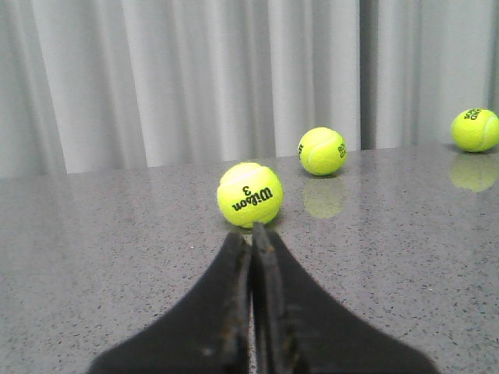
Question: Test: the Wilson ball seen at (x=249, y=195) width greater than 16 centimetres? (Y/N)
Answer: N

